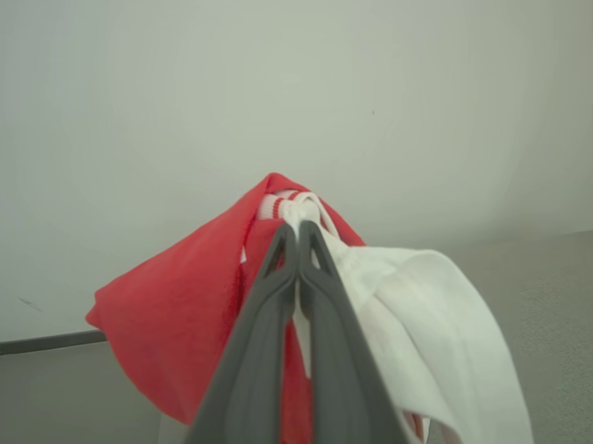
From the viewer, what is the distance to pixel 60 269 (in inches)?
28.29

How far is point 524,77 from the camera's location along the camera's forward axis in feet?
2.241

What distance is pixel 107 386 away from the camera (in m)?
0.749

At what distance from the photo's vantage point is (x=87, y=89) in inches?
21.76

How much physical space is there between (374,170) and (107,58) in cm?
58.1

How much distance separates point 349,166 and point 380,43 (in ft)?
0.802

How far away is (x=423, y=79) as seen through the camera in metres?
0.648

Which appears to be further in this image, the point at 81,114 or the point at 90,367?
the point at 90,367

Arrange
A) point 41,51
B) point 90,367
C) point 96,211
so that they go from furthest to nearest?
point 90,367
point 96,211
point 41,51

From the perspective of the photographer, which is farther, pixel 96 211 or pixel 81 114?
pixel 96 211

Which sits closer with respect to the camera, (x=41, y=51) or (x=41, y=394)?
(x=41, y=51)

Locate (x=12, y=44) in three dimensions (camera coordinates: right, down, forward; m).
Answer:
(-0.484, -0.305, 0.497)

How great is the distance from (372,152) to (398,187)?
0.126 metres

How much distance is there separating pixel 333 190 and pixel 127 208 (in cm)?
48.5

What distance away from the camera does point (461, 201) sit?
0.829 m

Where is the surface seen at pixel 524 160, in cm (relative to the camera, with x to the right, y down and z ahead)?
(57.2, -15.5, 78.6)

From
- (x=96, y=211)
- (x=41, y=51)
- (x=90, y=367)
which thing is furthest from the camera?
(x=90, y=367)

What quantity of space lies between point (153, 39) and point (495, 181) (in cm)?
83.4

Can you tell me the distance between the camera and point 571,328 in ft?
1.555

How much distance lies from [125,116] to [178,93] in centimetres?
11.4

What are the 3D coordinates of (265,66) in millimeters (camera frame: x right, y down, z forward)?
(-58, -291, 587)

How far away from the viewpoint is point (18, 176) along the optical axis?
600mm

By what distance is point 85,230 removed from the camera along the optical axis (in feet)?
2.248
